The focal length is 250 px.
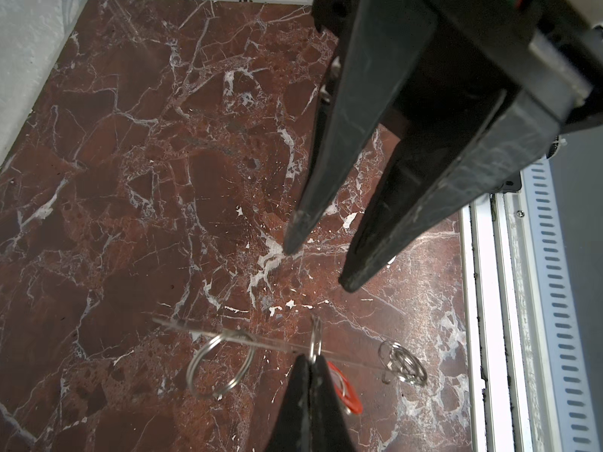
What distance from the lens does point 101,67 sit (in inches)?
18.60

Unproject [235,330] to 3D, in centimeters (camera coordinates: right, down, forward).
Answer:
(-8.3, 12.3, 32.5)

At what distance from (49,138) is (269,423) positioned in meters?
0.528

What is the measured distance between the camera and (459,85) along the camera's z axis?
8.1 centimetres

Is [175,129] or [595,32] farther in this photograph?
[175,129]

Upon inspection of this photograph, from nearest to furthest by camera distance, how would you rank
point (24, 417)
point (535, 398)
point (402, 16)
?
point (402, 16) → point (535, 398) → point (24, 417)

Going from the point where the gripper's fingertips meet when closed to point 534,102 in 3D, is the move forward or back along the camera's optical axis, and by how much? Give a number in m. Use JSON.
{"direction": "back", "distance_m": 0.024}

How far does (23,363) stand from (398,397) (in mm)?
463

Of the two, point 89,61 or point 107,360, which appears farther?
point 89,61

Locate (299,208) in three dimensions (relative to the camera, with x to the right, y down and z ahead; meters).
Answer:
(0.000, -0.006, 0.089)

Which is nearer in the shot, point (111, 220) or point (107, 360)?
point (107, 360)

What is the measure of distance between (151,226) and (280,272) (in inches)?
7.85

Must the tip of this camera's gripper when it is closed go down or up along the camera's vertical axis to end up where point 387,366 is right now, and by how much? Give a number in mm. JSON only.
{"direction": "down", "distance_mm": 106}

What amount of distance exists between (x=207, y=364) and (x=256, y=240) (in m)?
0.154

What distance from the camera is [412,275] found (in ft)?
1.074

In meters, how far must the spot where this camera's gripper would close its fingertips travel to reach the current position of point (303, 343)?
0.235

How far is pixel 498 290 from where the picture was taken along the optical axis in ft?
1.031

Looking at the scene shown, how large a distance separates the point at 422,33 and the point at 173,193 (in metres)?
0.391

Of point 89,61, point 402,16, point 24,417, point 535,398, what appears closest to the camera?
point 402,16

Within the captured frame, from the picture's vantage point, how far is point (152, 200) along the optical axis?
387 millimetres

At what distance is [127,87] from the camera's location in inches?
17.91

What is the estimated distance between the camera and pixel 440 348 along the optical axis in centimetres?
30.0

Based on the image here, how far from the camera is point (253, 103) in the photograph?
0.427 metres

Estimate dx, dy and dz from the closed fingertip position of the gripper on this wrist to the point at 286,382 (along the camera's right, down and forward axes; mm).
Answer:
(-21, 124, 209)

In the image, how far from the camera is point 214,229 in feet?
1.203

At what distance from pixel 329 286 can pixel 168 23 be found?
54.9 cm

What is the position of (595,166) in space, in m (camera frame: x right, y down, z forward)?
(0.428, -0.081, 0.348)
